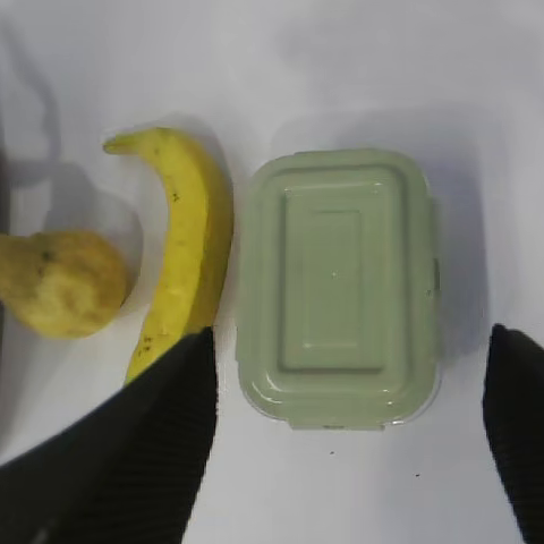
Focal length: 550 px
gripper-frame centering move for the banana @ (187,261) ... Left 93 millimetres / down 70 millimetres.
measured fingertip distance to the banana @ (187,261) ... 234 millimetres.
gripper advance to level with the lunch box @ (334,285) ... 156 millimetres.
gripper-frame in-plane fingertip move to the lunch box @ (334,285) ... Left 5 millimetres / down 62 millimetres.
